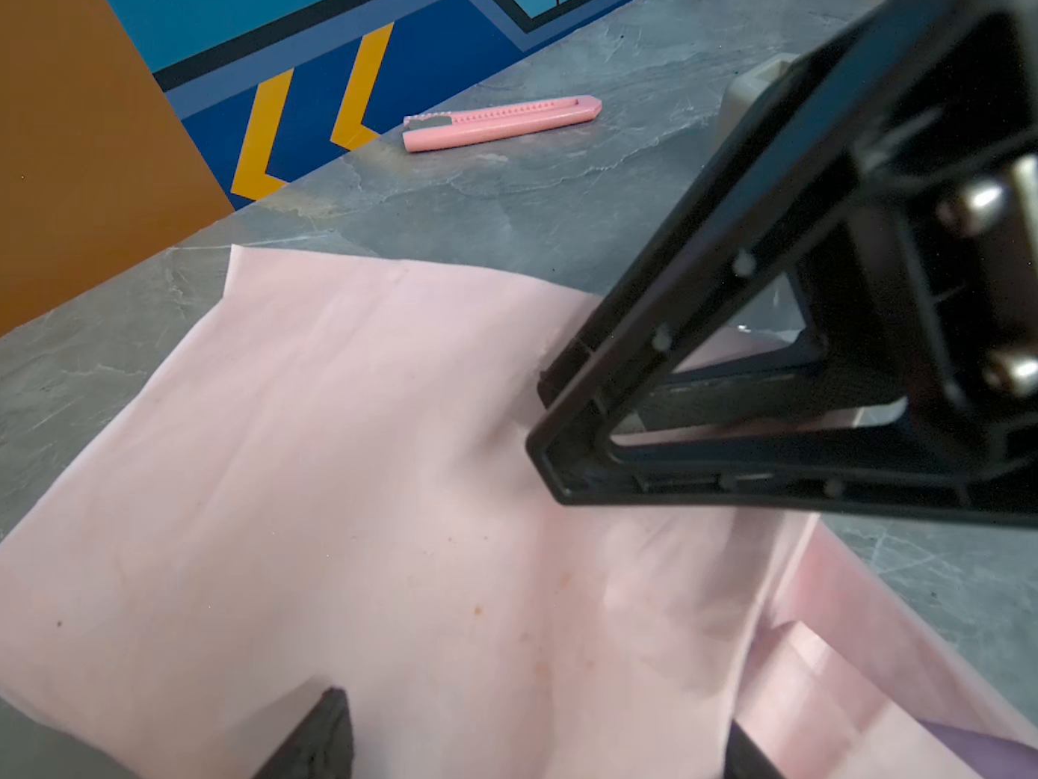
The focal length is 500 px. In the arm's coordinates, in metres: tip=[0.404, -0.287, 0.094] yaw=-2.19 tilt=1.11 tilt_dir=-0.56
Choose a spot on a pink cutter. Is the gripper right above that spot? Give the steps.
Pink cutter: at (463, 127)
Where the gripper would land: (513, 722)
Offset right in the picture ~ -0.038 m
Offset up in the picture ~ 0.357 m
Picture right, in the arm's axes = (cos(yaw), sin(yaw)) = (cos(-2.19), sin(-2.19)) = (-0.580, -0.814)
Picture up, in the arm's axes = (-sin(yaw), cos(yaw)) = (0.814, -0.580)
Move = offset right * picture right + offset up * picture up = -0.038 * (-0.580, -0.814) + 0.357 * (0.814, -0.580) = (0.313, -0.176) m
Goal = tip + move = (0.404, -0.287) + (0.313, -0.176) = (0.717, -0.463) m
Distance to move = sqrt(0.313**2 + (-0.176)**2) = 0.359 m
Lined up (within 0.02 m)? 0.359 >= 0.02, so no
